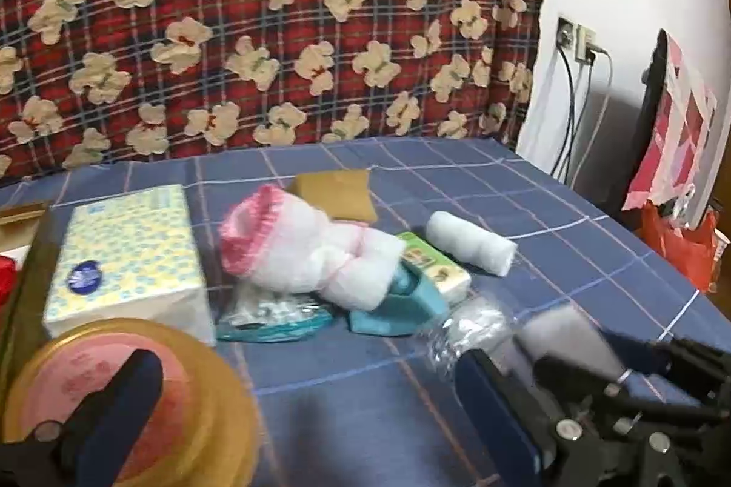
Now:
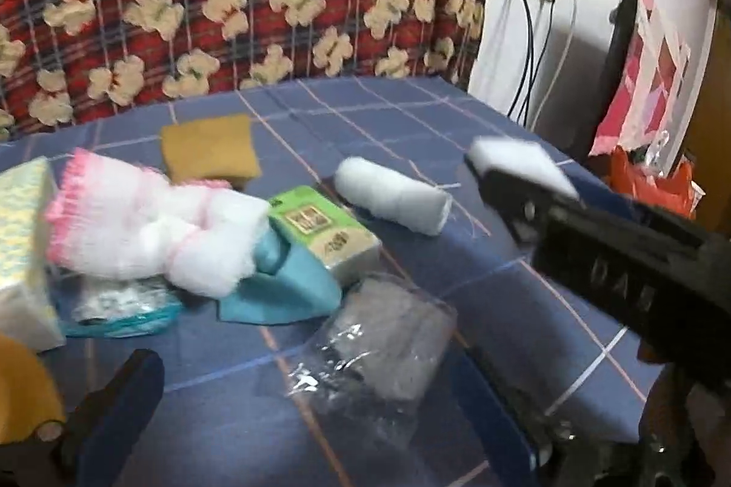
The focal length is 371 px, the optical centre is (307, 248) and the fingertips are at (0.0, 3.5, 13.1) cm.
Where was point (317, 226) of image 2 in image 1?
[425, 263]
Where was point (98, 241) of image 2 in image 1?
[283, 258]
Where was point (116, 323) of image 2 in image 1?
[272, 329]
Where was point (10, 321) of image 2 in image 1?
[177, 320]
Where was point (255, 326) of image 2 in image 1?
[380, 337]
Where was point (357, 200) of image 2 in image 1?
[443, 246]
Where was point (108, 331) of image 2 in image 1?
[260, 335]
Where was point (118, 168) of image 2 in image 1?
[303, 206]
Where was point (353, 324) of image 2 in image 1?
[460, 335]
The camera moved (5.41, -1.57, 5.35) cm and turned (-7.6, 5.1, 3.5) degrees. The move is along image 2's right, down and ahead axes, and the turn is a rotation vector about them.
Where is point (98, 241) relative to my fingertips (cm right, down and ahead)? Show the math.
In image 1: (283, 258)
Lens distortion: too large to triangulate
Depth ≈ 13.1 cm
Right of the camera ≈ -8.3 cm
Down from the camera ≈ -0.3 cm
From the fingertips = (right, down, depth) - fingertips = (-8.3, -0.3, 13.1) - (0.0, 3.5, 13.1) = (-8.3, -3.8, 0.0) cm
Between the fingers? no
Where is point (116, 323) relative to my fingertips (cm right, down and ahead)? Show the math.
In image 1: (272, 329)
Lens distortion: too large to triangulate
Depth ≈ 16.1 cm
Right of the camera ≈ -9.3 cm
Down from the camera ≈ 3.6 cm
From the fingertips = (right, down, depth) - fingertips = (-9.3, 3.6, 16.1) - (0.0, 3.5, 13.1) = (-9.3, 0.1, 3.0) cm
Between the fingers? no
